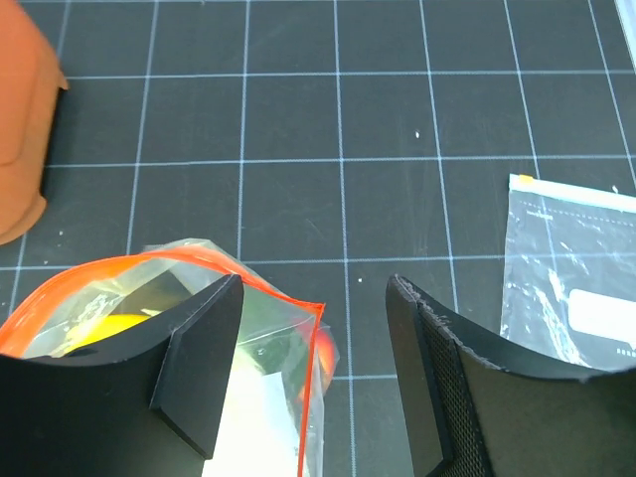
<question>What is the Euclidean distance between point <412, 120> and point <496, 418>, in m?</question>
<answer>0.40</answer>
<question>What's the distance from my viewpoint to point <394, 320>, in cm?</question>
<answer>14</answer>
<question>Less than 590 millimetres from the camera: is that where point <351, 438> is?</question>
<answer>Yes.</answer>
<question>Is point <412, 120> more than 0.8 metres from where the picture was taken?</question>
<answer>No.</answer>
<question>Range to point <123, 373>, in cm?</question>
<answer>6</answer>
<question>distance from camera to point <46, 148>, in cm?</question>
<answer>41</answer>
